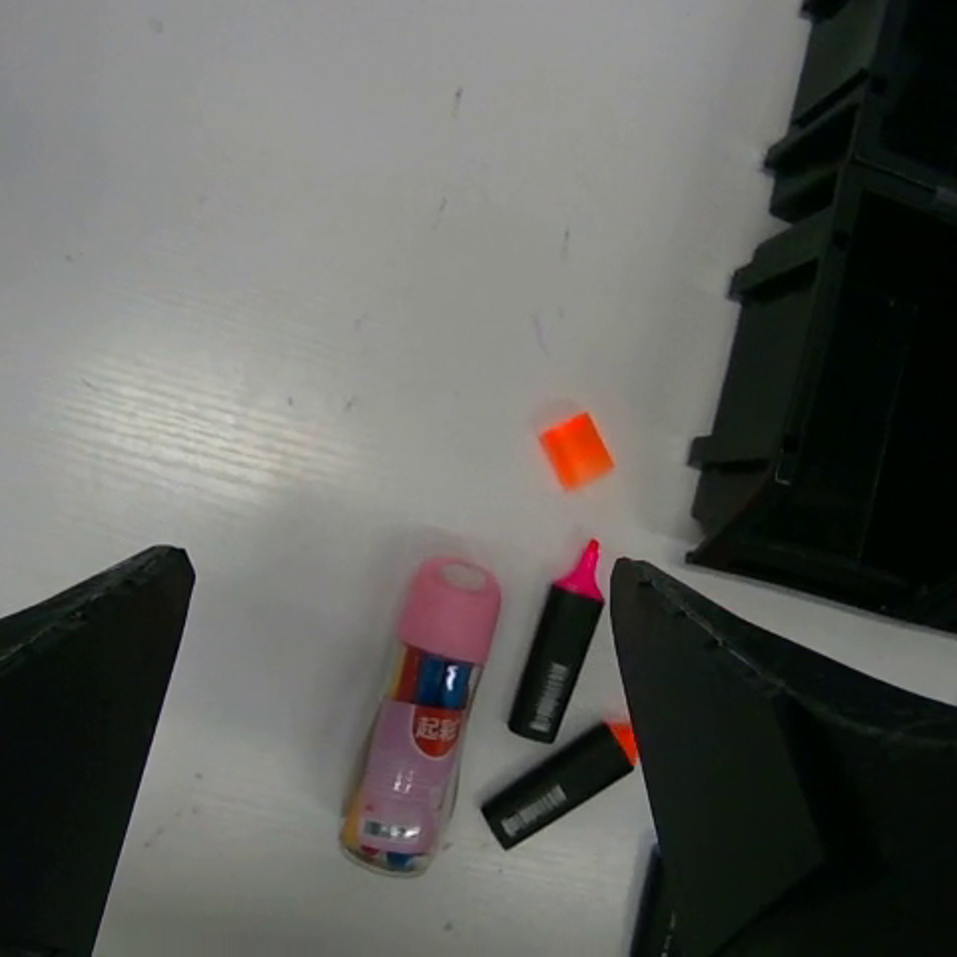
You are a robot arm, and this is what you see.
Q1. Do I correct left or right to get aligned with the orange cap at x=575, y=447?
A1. right

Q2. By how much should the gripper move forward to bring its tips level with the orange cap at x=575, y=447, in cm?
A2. 17.0cm

